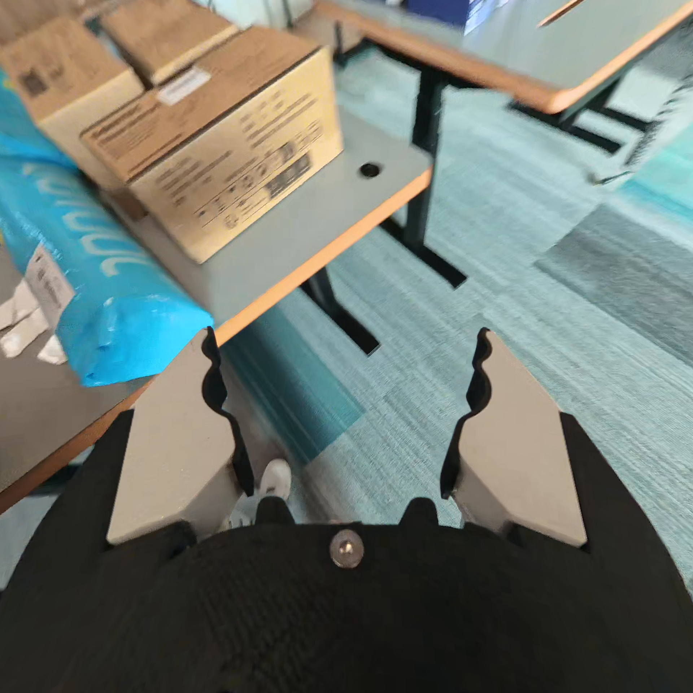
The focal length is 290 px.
(1) I need the actual distance from the spot at pixel (129, 169) to the spot at pixel (572, 328), not the on-screen one. Spell it out.
Solution: Fifty-three inches
(2) Which is the closer of the two, the spot at pixel (10, 367) or the spot at pixel (553, 324)?
Solution: The spot at pixel (10, 367)
(3) Of the two, the spot at pixel (52, 76) and the spot at pixel (129, 169), which is closest to the camera?
Solution: The spot at pixel (129, 169)
(4) What distance is the spot at pixel (572, 328) from the camera at? Spell it out.
Solution: Forty-three inches
